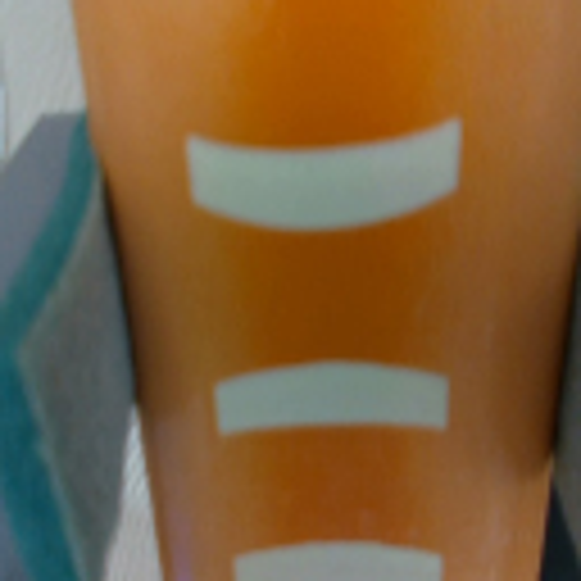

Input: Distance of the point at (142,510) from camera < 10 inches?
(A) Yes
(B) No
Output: (A)
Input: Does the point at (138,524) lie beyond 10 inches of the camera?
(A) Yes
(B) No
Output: (B)
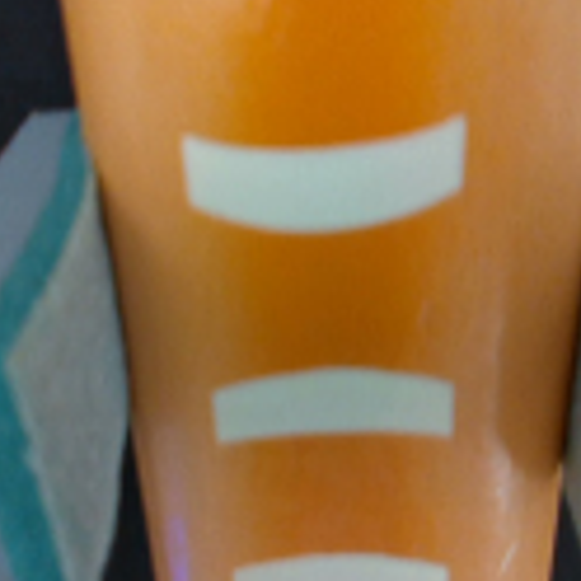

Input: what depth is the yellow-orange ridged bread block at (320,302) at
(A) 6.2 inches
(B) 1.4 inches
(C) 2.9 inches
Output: (C)
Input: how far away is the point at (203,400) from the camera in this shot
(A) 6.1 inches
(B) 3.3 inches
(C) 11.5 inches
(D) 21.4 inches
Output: (B)
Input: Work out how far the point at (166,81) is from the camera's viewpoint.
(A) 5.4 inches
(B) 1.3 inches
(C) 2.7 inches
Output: (C)
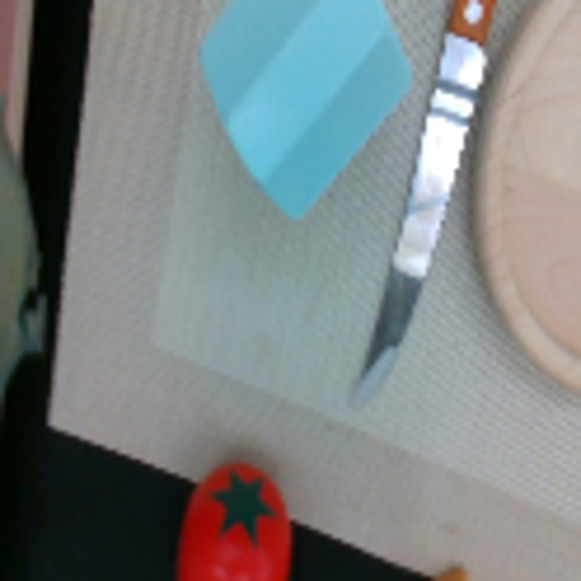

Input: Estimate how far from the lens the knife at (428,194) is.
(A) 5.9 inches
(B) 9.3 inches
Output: (B)
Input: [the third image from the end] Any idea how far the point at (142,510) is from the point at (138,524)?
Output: 0.2 inches
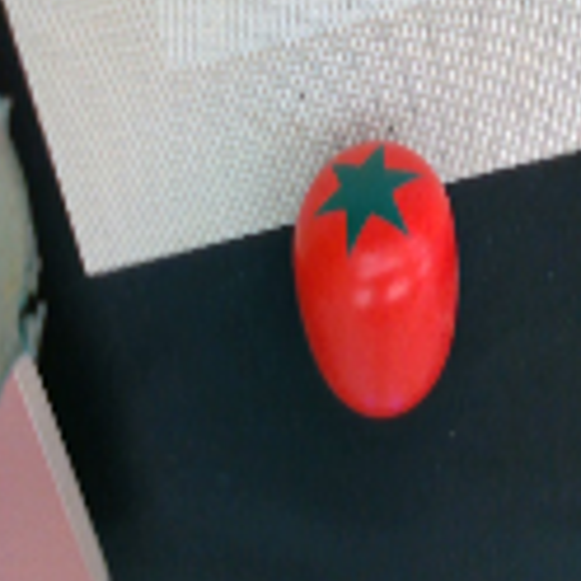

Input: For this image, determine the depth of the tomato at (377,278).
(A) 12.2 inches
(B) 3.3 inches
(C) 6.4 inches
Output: (C)
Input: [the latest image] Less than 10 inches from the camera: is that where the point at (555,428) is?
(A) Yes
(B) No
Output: (A)
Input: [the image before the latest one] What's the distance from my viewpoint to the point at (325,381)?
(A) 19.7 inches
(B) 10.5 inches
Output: (B)
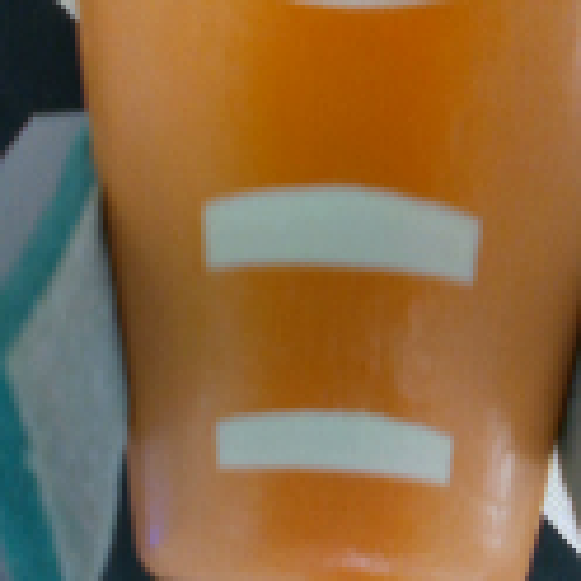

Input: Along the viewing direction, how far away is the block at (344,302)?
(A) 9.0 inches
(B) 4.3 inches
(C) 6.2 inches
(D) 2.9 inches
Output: (D)
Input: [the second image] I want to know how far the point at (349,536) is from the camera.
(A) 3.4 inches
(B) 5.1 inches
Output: (A)
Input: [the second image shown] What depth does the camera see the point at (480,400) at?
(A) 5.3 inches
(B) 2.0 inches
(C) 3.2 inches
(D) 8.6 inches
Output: (C)
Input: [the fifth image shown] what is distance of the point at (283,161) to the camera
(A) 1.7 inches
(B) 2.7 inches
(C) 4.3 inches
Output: (B)
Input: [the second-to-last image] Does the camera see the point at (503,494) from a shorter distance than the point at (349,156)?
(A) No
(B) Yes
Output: (A)
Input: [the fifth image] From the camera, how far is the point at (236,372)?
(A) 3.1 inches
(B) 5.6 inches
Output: (A)
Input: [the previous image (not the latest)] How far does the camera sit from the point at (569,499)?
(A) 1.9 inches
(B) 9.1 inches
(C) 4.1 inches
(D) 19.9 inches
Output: (B)
